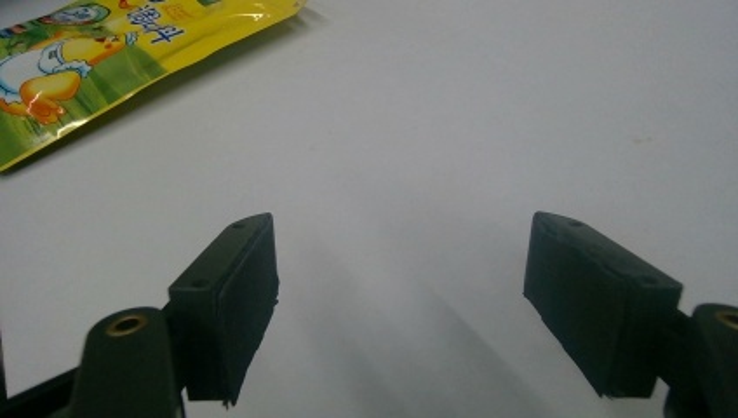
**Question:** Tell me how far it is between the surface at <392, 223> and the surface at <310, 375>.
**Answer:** 64 mm

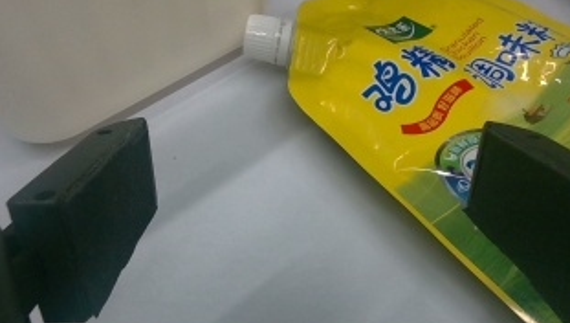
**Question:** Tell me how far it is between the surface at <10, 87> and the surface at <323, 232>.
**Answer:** 119 mm

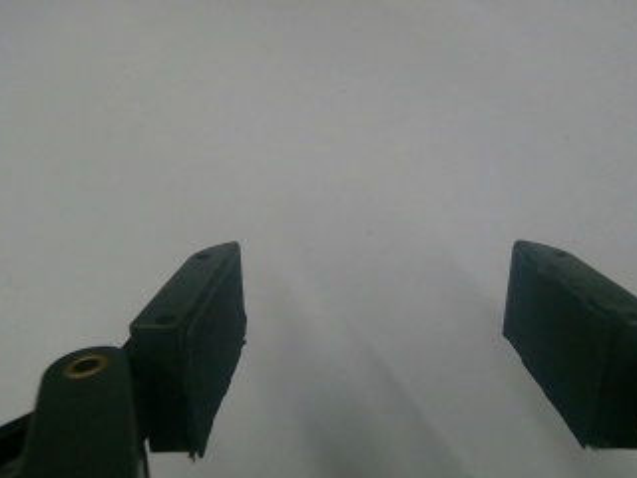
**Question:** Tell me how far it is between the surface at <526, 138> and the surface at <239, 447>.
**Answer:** 179 mm

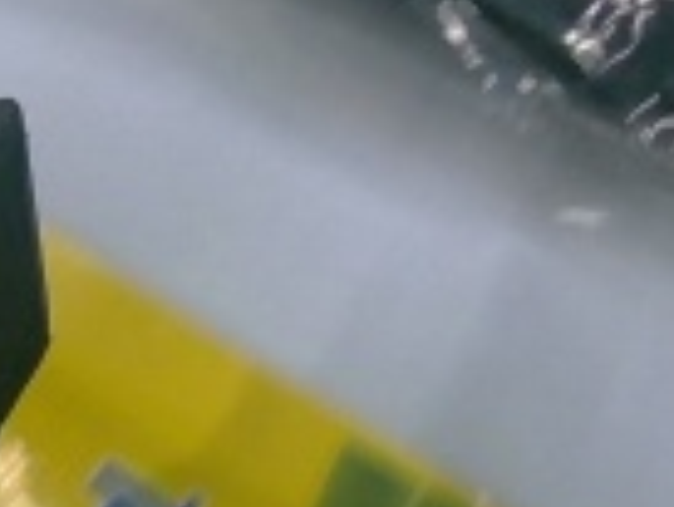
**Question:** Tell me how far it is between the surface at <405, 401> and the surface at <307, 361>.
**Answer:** 15 mm

